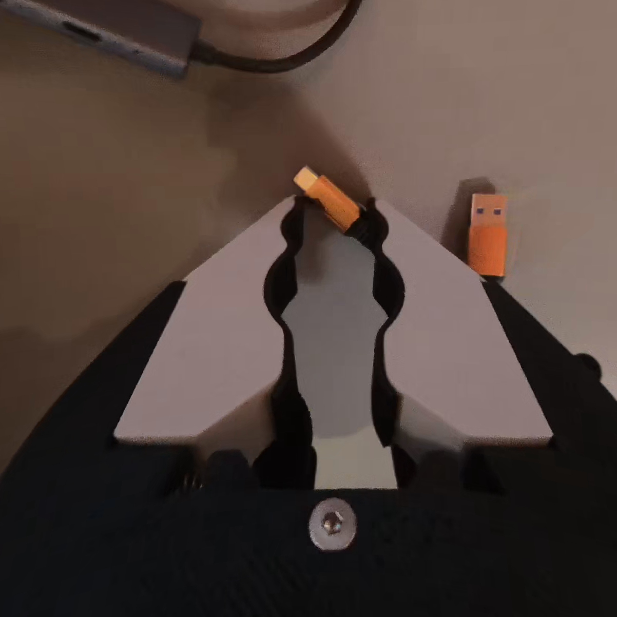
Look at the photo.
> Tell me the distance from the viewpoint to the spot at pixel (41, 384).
That's 0.181 m.
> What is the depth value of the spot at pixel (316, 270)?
The depth is 0.159 m.
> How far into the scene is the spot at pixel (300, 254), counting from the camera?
The spot at pixel (300, 254) sits about 0.157 m away.
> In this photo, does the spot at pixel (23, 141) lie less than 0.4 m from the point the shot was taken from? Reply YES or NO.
YES
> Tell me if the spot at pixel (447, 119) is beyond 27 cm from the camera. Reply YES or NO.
NO
